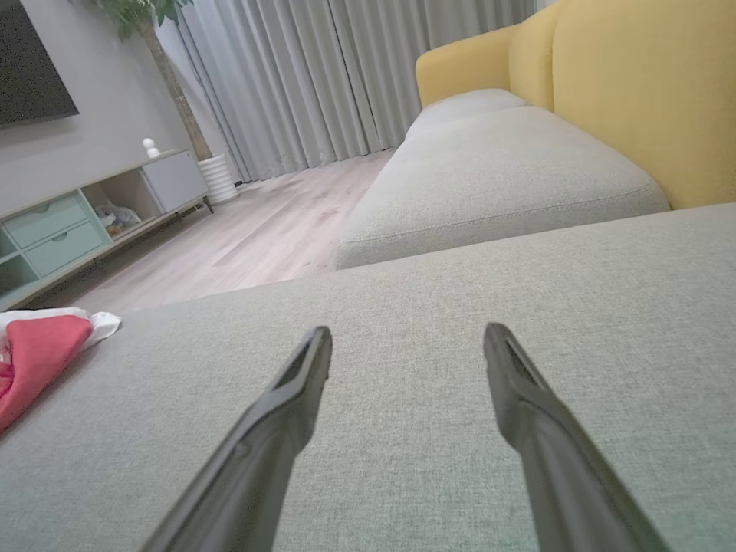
Q: i need the depth for the point at (100, 460)
Reply in plain English.
A: The depth is 0.26 meters.
Q: Identify whichever of the low cabinet at (41, 229) and the point at (455, 215) lies farther from the camera. Reply in plain English.
A: I think the low cabinet at (41, 229).
Q: Which one is farther, camera-wise: the point at (281, 116) or the point at (90, 125)? Reply in plain English.
A: I think the point at (281, 116).
Q: For this image, determine the depth of the point at (493, 52). Reply in plain English.
A: It's 2.46 meters away.
Q: The point at (100, 460) and the low cabinet at (41, 229): distance? Reply in plain English.
A: Straight line: 2.22 meters.
